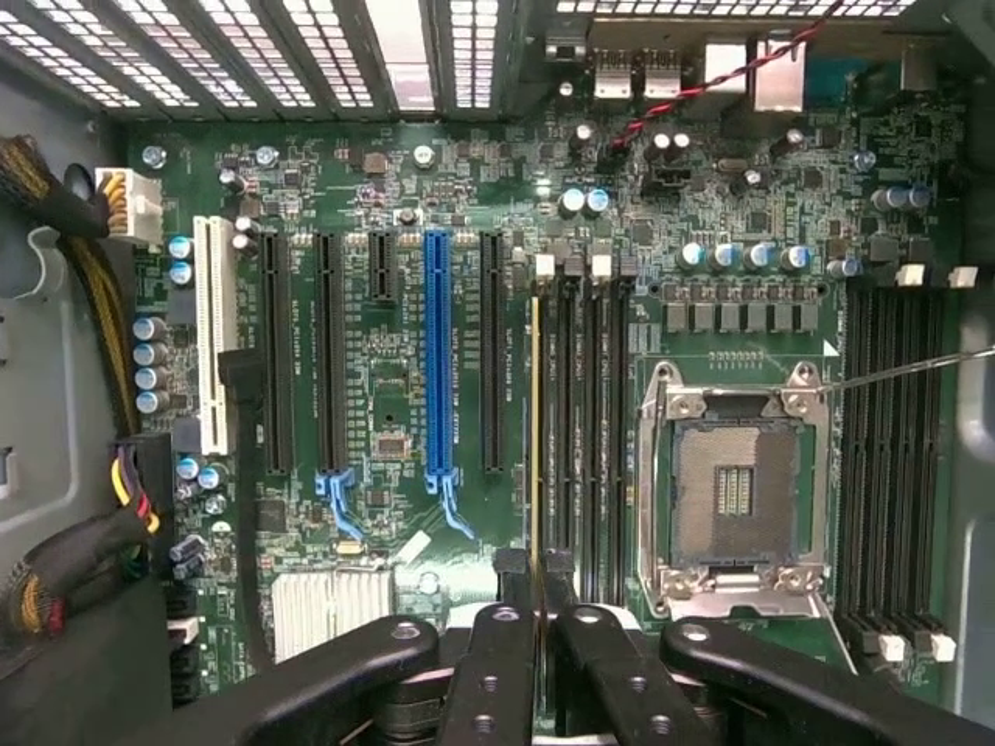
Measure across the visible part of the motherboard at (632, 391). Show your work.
True size ≈ 31.5 cm
Opposite edges: (141, 388), (950, 394)
Apparent size = √((950 − 141)² + (394 − 388)²) = 809 px
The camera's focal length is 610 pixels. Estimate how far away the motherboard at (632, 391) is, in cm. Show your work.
Distance = focal length × true size / apparent size = 610 × 31.5 / 809 = 23.8 cm
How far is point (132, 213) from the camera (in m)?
0.21
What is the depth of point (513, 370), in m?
0.24
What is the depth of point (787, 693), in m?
0.09
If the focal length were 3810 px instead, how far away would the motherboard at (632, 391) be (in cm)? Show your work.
Distance = focal length × true size / apparent size = 3810 × 31.5 / 809 = 148.3 cm
